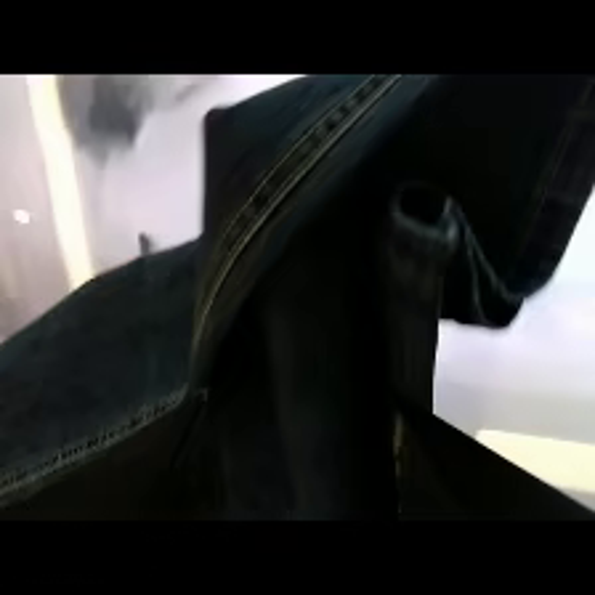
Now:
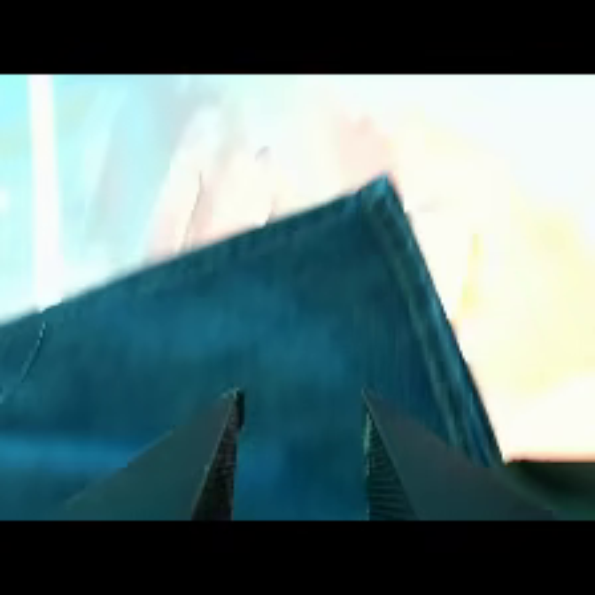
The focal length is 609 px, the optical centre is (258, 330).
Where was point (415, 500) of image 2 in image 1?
on the gripper
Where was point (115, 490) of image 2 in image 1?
on the gripper
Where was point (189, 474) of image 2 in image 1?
on the gripper
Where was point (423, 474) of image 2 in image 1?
on the gripper
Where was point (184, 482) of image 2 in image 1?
on the gripper
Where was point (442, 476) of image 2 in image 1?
on the gripper
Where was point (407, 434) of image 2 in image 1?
on the gripper
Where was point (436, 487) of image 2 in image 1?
on the gripper
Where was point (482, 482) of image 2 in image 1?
on the gripper
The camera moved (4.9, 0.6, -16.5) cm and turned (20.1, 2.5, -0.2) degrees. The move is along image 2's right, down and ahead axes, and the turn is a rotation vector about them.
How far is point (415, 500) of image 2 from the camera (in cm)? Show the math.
In image 1: it moves with the camera, so can't triangulate
Depth by eye ≈ 11.7 cm
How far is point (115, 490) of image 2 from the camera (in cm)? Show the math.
In image 1: it moves with the camera, so can't triangulate
Depth by eye ≈ 11.5 cm
